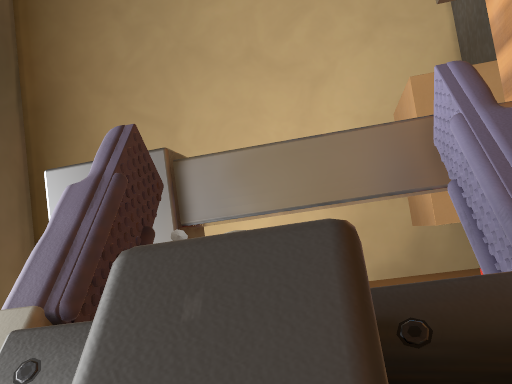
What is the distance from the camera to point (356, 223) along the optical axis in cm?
321.1

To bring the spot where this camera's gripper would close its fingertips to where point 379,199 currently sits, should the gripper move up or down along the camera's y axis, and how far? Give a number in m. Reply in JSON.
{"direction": "down", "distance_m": 0.023}

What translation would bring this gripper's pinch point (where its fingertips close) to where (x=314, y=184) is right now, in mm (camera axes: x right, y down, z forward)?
(15, 17, 37)

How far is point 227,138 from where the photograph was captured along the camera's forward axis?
11.237 ft

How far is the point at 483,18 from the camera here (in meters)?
2.647

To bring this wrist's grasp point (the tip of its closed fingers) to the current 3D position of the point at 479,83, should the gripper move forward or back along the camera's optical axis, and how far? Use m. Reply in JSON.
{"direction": "back", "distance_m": 0.031}

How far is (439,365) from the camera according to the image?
6.2cm

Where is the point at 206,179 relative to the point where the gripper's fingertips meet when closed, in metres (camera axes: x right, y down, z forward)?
(-0.031, 0.015, 0.046)

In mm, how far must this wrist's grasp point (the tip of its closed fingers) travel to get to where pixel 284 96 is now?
3287

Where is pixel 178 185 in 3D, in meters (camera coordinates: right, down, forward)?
(-0.034, -0.003, 0.205)

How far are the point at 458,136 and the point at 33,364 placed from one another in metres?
0.103

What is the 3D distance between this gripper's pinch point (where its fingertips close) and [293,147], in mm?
41

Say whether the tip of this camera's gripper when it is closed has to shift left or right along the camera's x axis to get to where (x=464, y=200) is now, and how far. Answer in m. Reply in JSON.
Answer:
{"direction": "right", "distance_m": 0.046}

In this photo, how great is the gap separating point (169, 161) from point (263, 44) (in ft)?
11.145

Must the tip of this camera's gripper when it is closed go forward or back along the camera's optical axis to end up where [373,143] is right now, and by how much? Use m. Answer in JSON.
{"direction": "forward", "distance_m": 0.034}

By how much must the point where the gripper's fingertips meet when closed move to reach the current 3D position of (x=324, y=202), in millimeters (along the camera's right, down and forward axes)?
(18, 24, 36)

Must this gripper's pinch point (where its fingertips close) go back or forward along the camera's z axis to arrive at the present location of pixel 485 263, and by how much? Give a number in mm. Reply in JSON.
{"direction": "back", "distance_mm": 46}

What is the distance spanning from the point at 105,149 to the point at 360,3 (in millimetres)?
3524

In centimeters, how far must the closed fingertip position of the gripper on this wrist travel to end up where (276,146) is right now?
4.2

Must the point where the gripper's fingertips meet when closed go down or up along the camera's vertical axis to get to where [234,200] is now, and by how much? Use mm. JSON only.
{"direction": "down", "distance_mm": 24}
